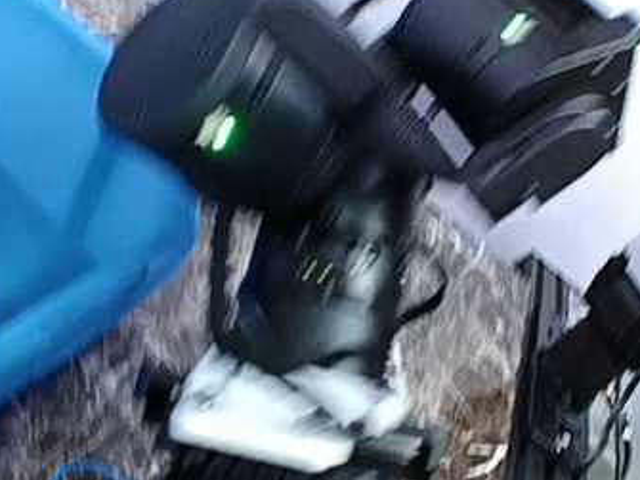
[request] Say the depth of the spot at pixel (302, 289). I need it in cm. Roughly is fine.
[reply] 21 centimeters
[request] Is it the spot at pixel (595, 456) or the spot at pixel (67, 392) that's farther from the camera?
[reply] the spot at pixel (595, 456)
[request] Can you tell how far the spot at pixel (327, 184) is from the camera in cm? Roughly is fine.
[reply] 20 centimeters
[request] Which of these is closer to the viewer: the spot at pixel (306, 316) or the spot at pixel (459, 429)?
[reply] the spot at pixel (306, 316)
[request] How much distance separates the camera from the spot at pixel (285, 373) in cm? Roughly is fine.
[reply] 20 centimeters
